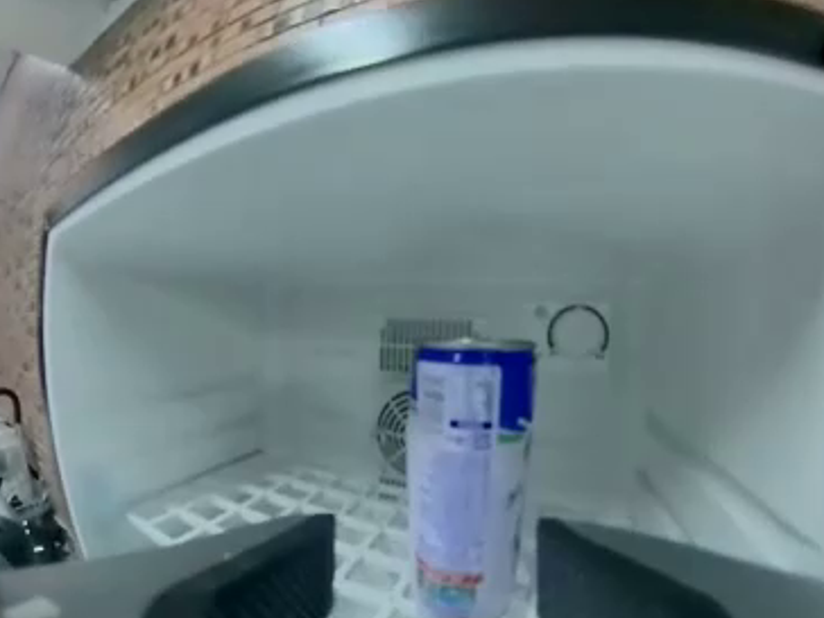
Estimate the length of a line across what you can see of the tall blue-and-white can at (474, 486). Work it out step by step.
Actual size: about 4.8 cm
Endpoints: (407, 484), (527, 488)
Size in the image = sqrt((527 - 407)^2 + (488 - 484)^2) = 120 px
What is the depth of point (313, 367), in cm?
32.0
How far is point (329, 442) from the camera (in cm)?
31.9
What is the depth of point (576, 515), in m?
0.241
